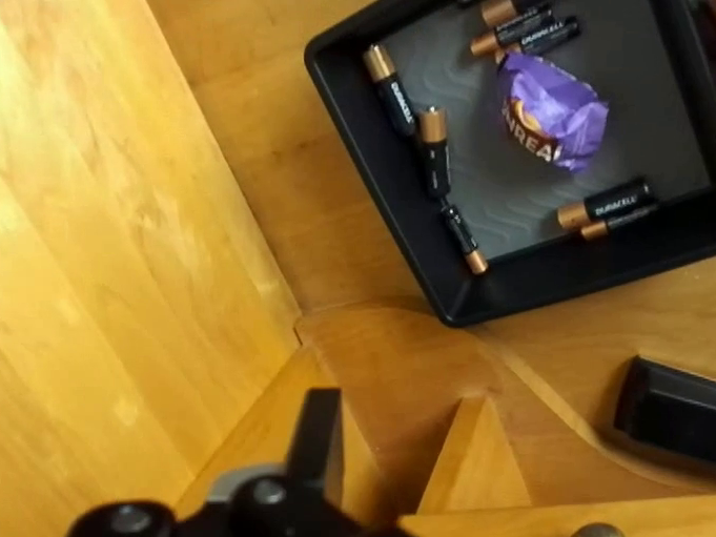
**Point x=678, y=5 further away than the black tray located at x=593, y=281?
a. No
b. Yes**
a.

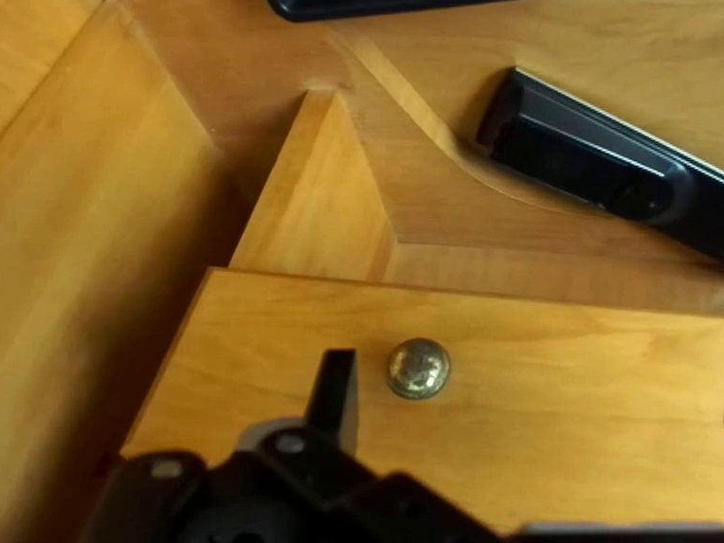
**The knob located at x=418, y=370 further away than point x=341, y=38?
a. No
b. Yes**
a.

